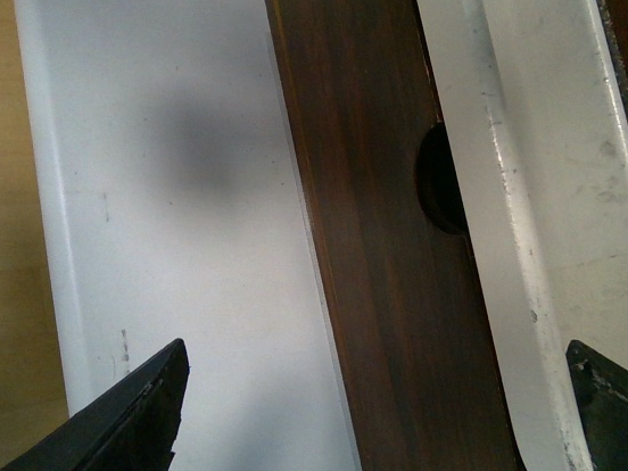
Give the depth of the spot at pixel (627,233) relative to the camera.
about 10.0 cm

Give the depth of the spot at pixel (556,182) relative to the camera.
about 11.0 cm

Give the depth of the spot at pixel (595,166) relative to the camera.
about 10.4 cm

